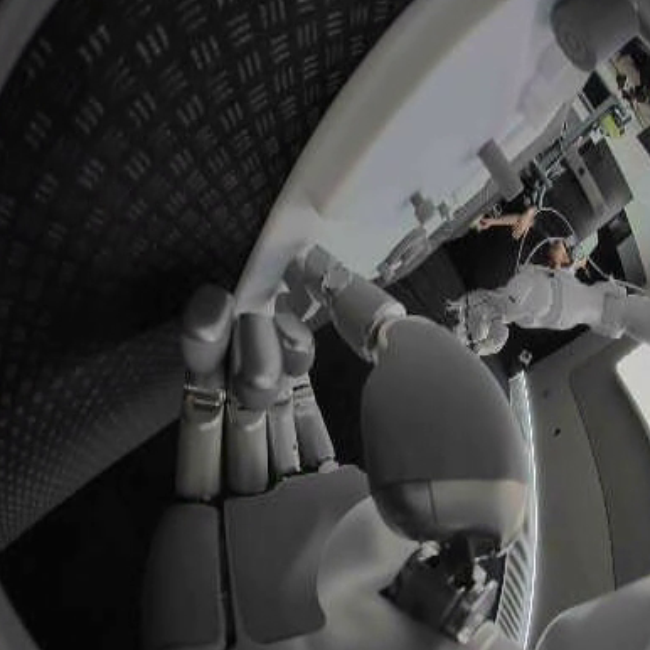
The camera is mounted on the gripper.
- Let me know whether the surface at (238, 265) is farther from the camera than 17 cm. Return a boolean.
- false
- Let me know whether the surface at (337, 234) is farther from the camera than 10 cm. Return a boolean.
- true
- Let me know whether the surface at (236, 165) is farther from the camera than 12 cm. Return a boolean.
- false
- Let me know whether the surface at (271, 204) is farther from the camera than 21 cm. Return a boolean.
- false
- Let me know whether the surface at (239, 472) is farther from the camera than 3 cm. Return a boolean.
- true
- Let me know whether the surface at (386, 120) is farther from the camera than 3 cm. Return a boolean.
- true
